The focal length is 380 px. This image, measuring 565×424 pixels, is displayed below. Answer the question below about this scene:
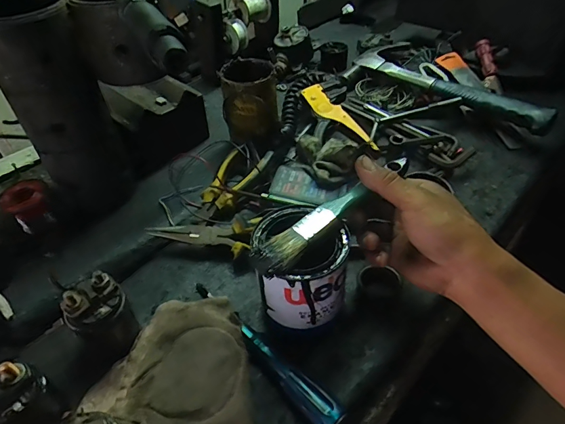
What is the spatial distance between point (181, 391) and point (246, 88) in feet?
1.18

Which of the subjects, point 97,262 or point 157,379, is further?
point 97,262

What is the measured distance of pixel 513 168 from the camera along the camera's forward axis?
1.736 feet

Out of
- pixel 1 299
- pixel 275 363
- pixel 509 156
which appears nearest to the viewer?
pixel 275 363

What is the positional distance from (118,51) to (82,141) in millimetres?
107

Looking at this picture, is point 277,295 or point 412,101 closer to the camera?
point 277,295

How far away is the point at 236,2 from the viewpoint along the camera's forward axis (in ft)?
2.21

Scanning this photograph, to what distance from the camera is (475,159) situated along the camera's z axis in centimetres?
54.9

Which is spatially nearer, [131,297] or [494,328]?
[494,328]

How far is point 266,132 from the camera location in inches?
20.91

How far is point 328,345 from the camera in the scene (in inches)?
14.60

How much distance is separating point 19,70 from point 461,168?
1.757 ft

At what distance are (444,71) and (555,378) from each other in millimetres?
533

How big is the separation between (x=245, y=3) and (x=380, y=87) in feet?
0.92

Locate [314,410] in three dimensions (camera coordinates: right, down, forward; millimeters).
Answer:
(25, 155, 301)

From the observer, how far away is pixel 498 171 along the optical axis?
0.53 metres

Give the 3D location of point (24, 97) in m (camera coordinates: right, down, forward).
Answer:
(-0.258, -0.115, 0.385)

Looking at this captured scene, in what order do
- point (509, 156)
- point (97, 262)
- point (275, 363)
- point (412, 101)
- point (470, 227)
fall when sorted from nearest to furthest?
1. point (470, 227)
2. point (275, 363)
3. point (97, 262)
4. point (509, 156)
5. point (412, 101)

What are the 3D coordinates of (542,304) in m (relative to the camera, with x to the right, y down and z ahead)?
(0.200, 0.071, 0.295)

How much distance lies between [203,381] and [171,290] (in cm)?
12.1

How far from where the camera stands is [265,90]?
1.667 ft

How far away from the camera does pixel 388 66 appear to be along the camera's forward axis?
68.1 centimetres

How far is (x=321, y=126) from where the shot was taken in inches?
21.52
